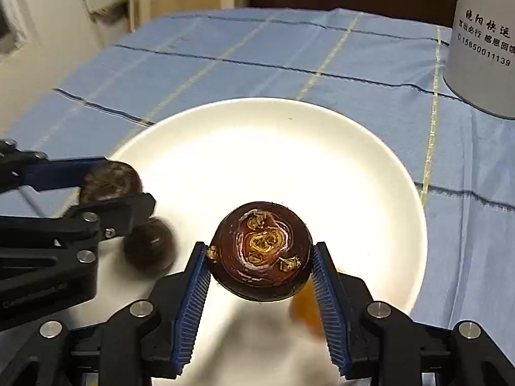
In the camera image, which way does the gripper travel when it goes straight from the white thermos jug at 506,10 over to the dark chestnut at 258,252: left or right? left
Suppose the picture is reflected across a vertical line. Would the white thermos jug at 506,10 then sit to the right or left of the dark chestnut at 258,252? left
